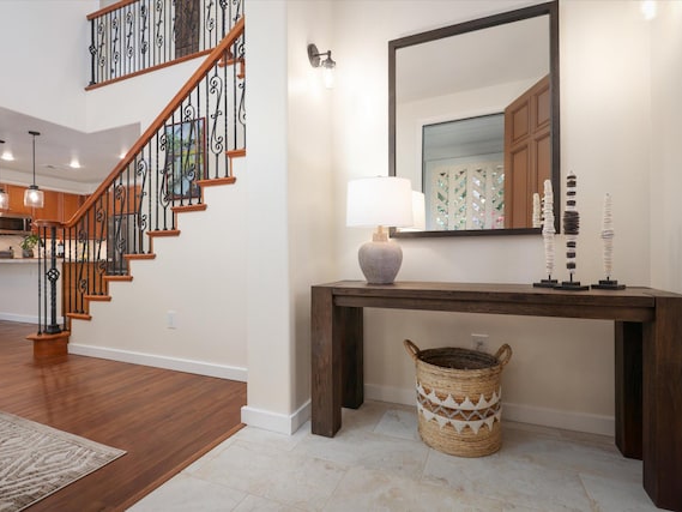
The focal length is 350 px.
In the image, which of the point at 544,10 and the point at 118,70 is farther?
the point at 118,70

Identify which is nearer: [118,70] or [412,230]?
[412,230]

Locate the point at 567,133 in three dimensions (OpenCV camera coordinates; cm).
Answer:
(118, -64, 182)

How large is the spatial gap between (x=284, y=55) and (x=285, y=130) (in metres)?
0.38

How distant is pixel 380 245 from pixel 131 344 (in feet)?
8.39

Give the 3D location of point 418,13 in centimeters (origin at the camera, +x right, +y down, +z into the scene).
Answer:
(47, -146, 212)

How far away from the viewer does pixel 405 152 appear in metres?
2.13

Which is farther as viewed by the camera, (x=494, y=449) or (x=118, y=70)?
(x=118, y=70)

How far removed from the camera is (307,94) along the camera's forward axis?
2.02m

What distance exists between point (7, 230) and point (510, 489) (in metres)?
8.61

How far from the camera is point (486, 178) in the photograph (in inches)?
77.7

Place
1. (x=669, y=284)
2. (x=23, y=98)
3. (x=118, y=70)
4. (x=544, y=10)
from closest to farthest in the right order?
1. (x=669, y=284)
2. (x=544, y=10)
3. (x=23, y=98)
4. (x=118, y=70)

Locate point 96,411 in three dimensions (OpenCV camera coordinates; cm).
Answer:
(-145, 93, 211)

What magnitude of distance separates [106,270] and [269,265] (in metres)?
2.64

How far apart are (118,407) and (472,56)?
2970 mm

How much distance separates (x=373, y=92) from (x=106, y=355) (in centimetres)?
322

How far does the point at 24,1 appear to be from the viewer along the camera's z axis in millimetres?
3994

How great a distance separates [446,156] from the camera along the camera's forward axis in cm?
205

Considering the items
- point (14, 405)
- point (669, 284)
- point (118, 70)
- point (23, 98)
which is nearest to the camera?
point (669, 284)

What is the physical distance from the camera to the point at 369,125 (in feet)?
7.28

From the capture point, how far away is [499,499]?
4.31ft

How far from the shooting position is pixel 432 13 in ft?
6.86

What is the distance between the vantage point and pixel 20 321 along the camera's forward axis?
5133mm
